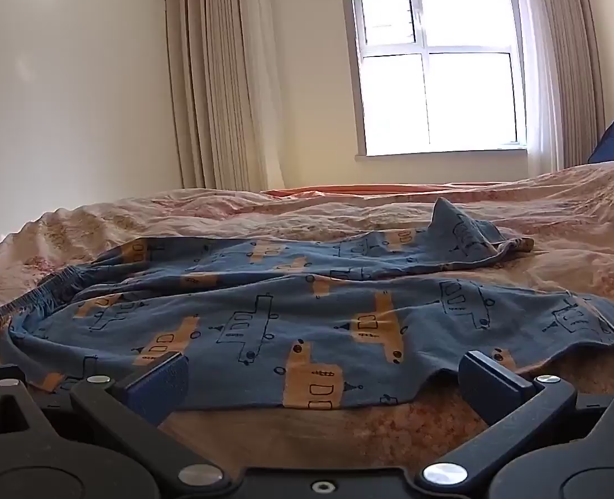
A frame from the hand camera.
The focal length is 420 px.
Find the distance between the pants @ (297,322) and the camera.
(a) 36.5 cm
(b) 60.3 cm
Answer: a
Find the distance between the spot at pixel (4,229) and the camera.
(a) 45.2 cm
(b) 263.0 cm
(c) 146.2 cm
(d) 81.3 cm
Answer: c
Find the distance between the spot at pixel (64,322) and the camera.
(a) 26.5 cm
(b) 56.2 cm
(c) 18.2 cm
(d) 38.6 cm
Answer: d
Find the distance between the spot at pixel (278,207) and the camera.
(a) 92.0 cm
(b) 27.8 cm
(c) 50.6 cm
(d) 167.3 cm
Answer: a
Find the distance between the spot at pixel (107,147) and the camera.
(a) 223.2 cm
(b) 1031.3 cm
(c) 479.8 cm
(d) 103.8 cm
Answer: a
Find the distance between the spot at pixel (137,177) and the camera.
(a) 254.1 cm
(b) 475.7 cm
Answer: a
